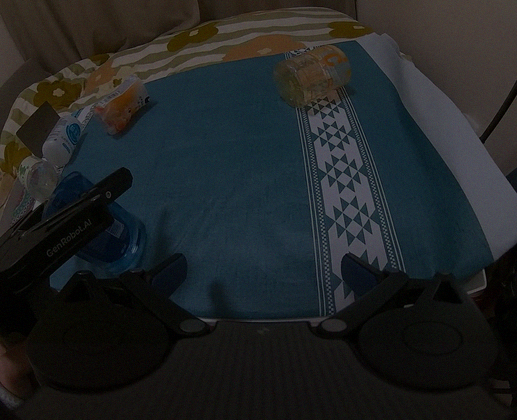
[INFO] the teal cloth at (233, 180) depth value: 9.1 inches.
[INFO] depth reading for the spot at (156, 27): 40.3 inches.
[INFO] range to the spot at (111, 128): 11.5 inches.
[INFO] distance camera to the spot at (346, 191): 8.0 inches.
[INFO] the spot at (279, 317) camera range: 6.4 inches.
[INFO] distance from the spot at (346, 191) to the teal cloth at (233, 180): 4.2 inches.
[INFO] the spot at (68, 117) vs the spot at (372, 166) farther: The spot at (68, 117).
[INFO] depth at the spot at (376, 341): 1.9 inches.
